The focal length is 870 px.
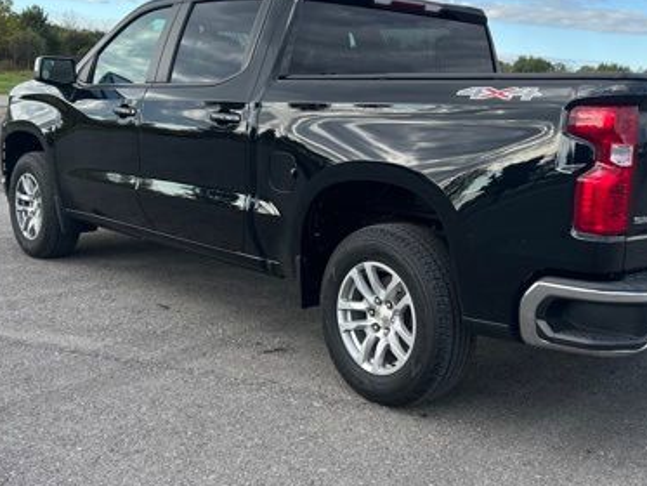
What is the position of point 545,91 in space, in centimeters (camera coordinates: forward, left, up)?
(333, -86, 59)

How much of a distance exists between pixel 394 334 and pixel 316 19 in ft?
6.12

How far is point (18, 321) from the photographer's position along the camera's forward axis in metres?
5.35

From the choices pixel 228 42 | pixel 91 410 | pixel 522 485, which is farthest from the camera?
pixel 228 42

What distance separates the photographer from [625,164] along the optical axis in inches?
126

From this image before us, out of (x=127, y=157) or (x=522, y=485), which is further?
(x=127, y=157)

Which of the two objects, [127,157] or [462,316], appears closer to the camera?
[462,316]

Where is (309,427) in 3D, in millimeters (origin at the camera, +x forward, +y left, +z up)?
(3856, 59, -814)

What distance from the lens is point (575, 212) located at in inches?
128

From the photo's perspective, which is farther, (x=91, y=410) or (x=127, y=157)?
(x=127, y=157)

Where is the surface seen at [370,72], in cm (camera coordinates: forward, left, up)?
(496, -27, 97)

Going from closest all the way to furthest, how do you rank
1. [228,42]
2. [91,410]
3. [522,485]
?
[522,485] < [91,410] < [228,42]

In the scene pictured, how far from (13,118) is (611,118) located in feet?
17.1

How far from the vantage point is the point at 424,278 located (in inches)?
149

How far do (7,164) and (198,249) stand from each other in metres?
2.83

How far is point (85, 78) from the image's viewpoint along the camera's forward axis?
628 centimetres

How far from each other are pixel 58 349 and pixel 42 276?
70.8 inches

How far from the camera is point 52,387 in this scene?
14.0ft

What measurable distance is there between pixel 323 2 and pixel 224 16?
657 millimetres

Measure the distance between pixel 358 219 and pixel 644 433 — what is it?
175 cm

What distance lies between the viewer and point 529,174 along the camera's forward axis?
3.37m

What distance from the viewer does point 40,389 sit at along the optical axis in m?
4.25

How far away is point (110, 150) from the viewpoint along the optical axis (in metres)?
5.86
